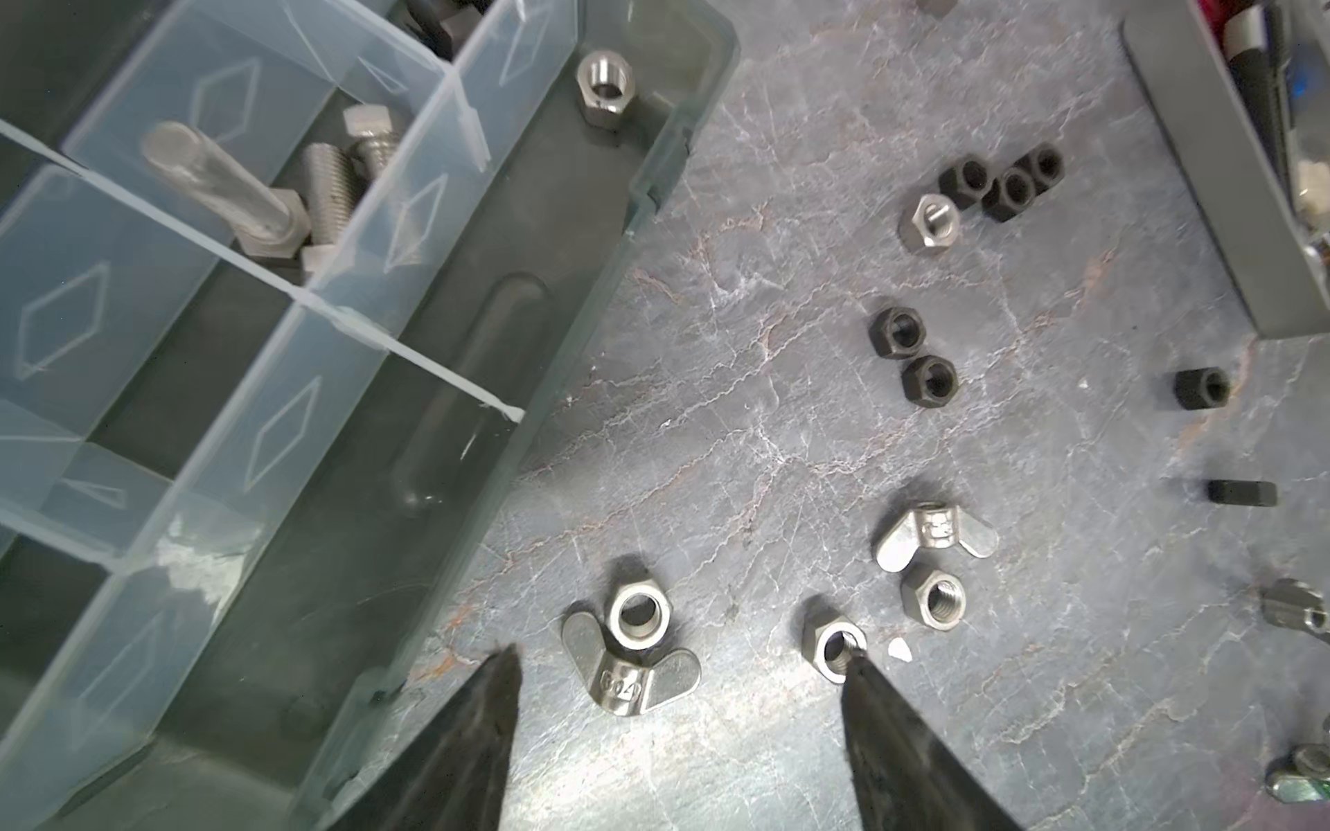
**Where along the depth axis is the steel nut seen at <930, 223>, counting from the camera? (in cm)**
Roughly 23.0 cm from the viewpoint.

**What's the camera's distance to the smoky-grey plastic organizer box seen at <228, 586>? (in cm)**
Roughly 15.3 cm.

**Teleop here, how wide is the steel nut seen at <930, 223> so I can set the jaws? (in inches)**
The steel nut seen at <930, 223>: about 1.1 in.

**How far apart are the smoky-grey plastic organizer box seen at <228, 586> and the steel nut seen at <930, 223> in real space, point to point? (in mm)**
~317 mm

